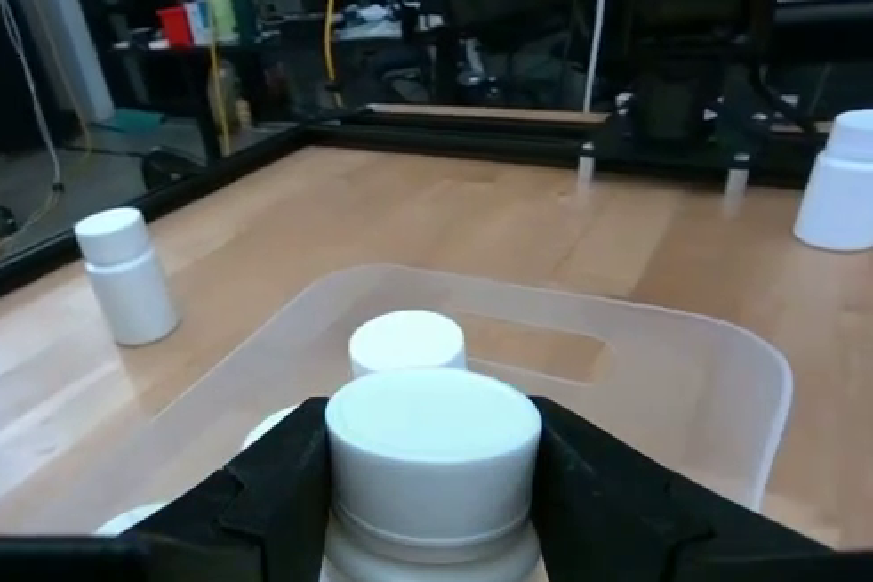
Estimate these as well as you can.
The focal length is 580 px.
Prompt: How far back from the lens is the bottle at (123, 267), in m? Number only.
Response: 0.308

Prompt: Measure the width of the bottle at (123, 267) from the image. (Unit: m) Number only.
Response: 0.039

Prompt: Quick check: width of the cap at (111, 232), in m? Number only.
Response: 0.035

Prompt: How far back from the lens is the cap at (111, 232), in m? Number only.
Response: 0.300

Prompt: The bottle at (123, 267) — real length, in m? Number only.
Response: 0.076

